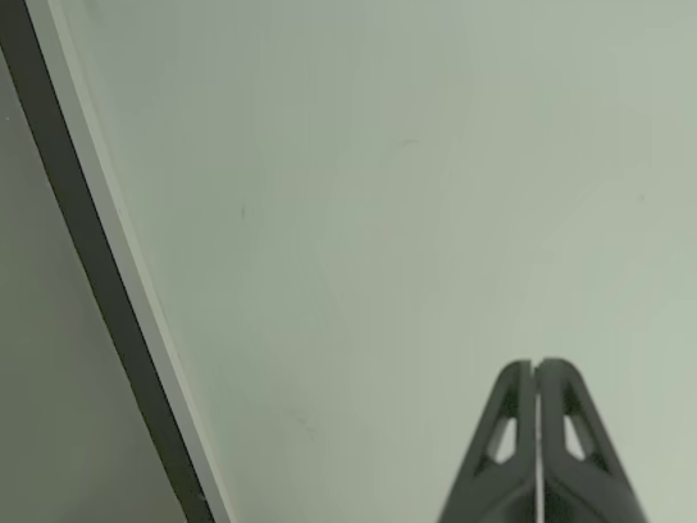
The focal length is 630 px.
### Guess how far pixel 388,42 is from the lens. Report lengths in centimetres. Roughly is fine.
About 61 centimetres

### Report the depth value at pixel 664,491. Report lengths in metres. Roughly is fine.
About 0.74 metres

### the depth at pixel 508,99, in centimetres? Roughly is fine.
About 60 centimetres

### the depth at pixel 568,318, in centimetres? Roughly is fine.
About 67 centimetres

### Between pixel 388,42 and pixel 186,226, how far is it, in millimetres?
About 300 millimetres

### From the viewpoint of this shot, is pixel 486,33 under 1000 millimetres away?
Yes

